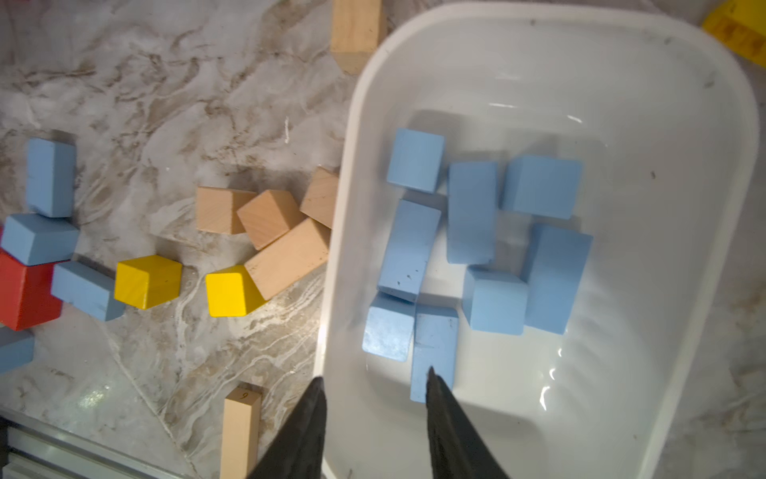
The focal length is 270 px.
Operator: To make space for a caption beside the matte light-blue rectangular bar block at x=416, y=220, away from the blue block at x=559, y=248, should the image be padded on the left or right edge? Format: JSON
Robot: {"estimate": "left"}
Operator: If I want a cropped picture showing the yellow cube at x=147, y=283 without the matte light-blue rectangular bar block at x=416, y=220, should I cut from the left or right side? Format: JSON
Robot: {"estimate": "right"}
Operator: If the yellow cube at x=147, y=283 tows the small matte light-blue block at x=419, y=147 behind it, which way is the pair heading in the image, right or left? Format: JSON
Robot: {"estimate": "left"}
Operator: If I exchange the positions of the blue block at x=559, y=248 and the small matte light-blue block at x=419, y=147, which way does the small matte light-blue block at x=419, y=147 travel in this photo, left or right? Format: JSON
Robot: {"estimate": "right"}
